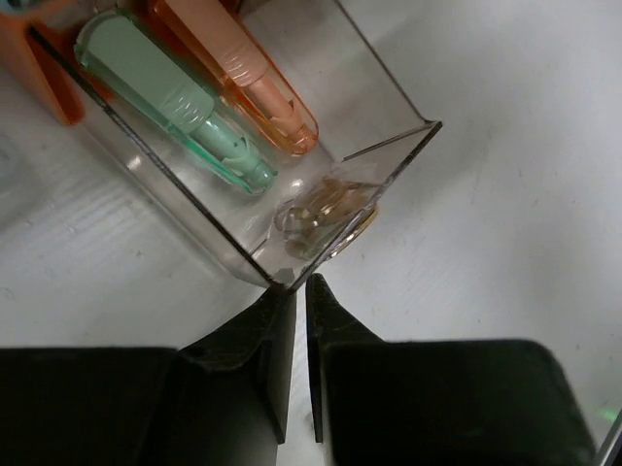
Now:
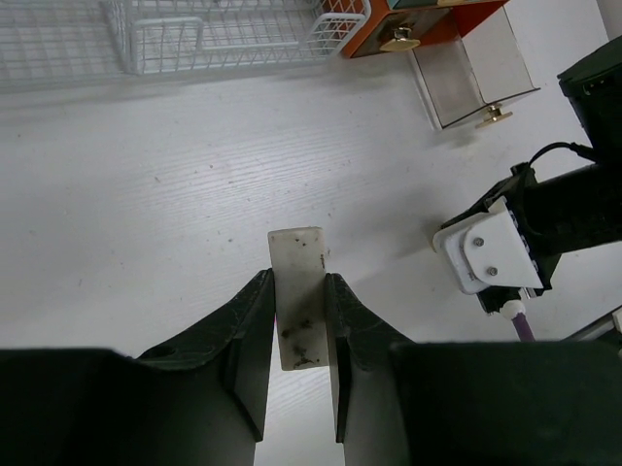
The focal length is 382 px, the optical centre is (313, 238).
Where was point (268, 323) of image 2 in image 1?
on the gripper
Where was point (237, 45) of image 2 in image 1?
out of view
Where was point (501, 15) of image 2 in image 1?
out of view
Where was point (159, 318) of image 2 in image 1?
out of view
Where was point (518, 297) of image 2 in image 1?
out of view
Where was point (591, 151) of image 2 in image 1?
moved
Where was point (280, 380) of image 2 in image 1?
out of view
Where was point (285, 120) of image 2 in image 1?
out of view
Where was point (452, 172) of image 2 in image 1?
[405, 249]
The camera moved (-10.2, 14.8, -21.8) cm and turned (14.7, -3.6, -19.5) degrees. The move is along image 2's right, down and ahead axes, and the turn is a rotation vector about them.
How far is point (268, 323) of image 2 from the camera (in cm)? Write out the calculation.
Same point in image 1: it moves with the camera, so can't triangulate
Depth by eye ≈ 13.1 cm
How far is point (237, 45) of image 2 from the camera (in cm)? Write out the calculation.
Same point in image 1: out of view, so can't triangulate
Depth by eye ≈ 33.3 cm
